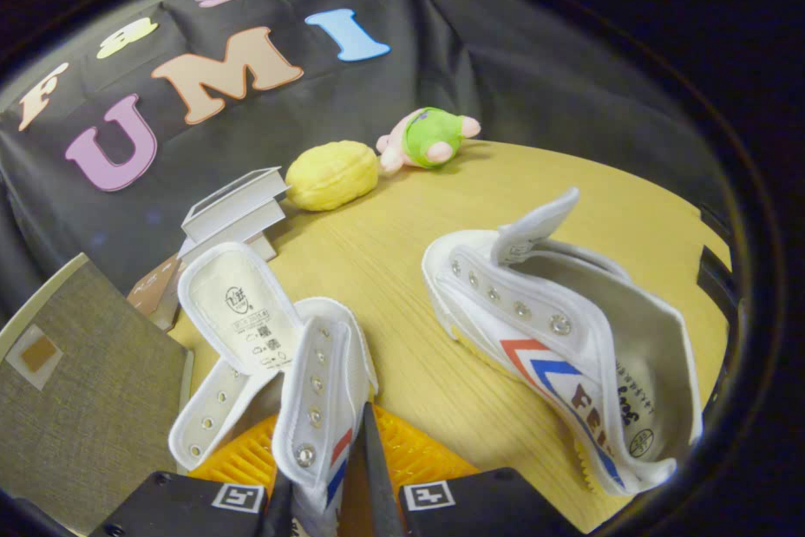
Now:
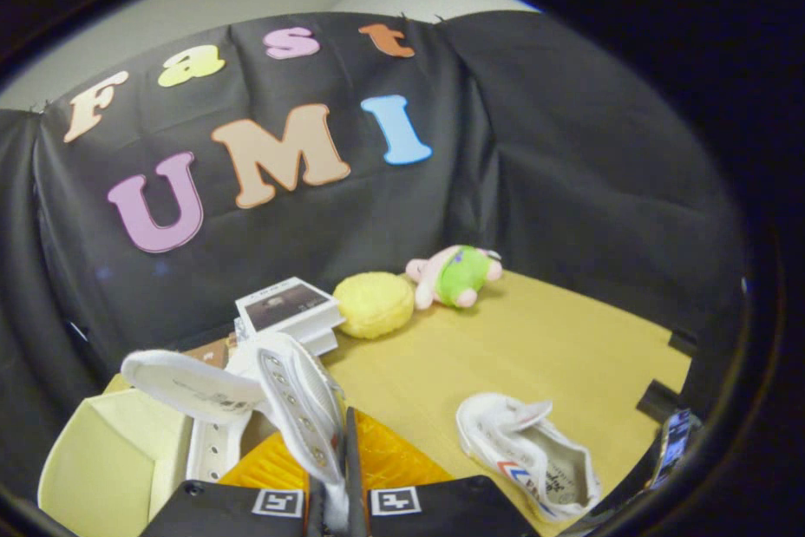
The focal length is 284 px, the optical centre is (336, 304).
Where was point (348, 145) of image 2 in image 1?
[296, 53]
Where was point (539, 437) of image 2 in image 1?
[567, 273]
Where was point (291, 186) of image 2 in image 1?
[240, 94]
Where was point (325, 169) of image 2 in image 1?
[276, 75]
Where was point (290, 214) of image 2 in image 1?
[245, 120]
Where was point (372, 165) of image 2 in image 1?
[327, 65]
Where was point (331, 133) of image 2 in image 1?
[276, 45]
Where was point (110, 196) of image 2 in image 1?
[67, 155]
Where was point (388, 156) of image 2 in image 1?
[341, 55]
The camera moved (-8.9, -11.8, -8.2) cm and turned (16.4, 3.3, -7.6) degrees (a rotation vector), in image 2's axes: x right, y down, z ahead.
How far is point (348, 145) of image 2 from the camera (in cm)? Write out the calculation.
Match in image 1: (296, 53)
Lens distortion: too large to triangulate
Depth ≈ 79.4 cm
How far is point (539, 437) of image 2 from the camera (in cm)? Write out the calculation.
Match in image 1: (567, 273)
Lens distortion: too large to triangulate
Depth ≈ 19.1 cm
